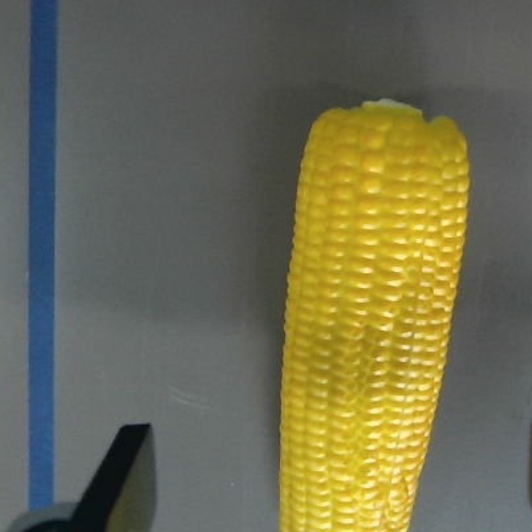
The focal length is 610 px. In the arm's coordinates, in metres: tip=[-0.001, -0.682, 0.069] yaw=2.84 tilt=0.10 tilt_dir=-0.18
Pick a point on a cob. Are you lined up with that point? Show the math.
Cob: at (372, 320)
Going straight down, the gripper lands at: (337, 411)
Gap right in the image: about 0.009 m
Gap up in the image: about 0.027 m
Image right, in the arm's axes = (cos(yaw), sin(yaw)) = (cos(2.84), sin(2.84)) = (-0.955, 0.297)
Image up, in the arm's axes = (-sin(yaw), cos(yaw)) = (-0.297, -0.955)
Move = gap right * image right + gap up * image up = 0.009 * (-0.955, 0.297) + 0.027 * (-0.297, -0.955) = (-0.017, -0.023) m
New position = tip + move = (-0.001, -0.682) + (-0.017, -0.023) = (-0.018, -0.705) m
Distance to move = sqrt((-0.017)^2 + (-0.023)^2) = 0.029 m
Lined up (within 0.02 m)? 0.029 >= 0.02, so no
